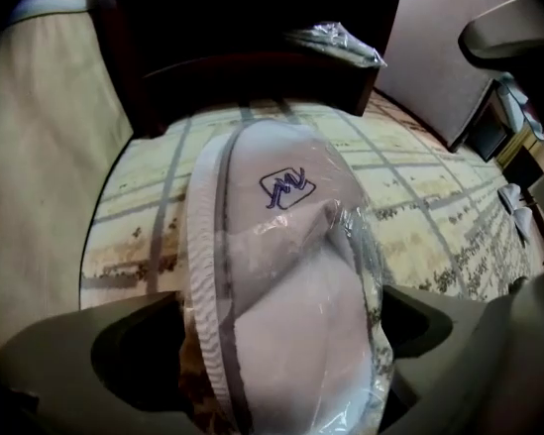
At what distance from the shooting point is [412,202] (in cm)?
15.8

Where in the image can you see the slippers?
[289,265]

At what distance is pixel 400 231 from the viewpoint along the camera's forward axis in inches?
5.37

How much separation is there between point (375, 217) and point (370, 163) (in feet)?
0.335

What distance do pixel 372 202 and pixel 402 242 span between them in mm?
59

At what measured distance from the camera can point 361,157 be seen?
0.665 feet

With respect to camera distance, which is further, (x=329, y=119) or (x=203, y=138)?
(x=329, y=119)

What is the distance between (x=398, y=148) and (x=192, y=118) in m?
0.446

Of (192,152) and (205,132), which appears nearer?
(192,152)

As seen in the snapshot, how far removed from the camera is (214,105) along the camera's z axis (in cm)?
30.8

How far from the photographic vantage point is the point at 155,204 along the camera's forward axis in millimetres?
161

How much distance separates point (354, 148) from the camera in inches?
8.46

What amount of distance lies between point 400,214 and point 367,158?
107 mm

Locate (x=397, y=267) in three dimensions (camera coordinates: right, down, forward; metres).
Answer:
(0.125, 0.050, 0.116)

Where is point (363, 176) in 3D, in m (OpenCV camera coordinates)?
(0.124, -0.056, 0.179)

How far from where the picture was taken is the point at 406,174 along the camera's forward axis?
0.188 metres

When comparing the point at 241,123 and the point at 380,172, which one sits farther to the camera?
the point at 241,123

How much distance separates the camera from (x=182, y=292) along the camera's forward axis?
0.118m
